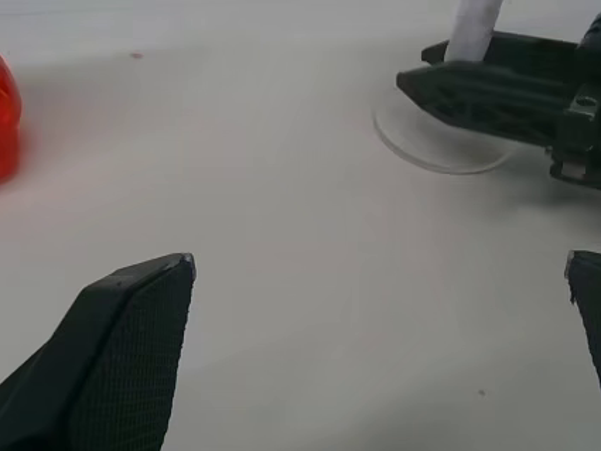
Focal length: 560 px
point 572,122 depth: 18.2 centimetres
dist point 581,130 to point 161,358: 15.8 centimetres
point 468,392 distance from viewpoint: 17.3 centimetres
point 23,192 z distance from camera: 21.9 centimetres
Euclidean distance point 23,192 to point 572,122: 20.3 centimetres
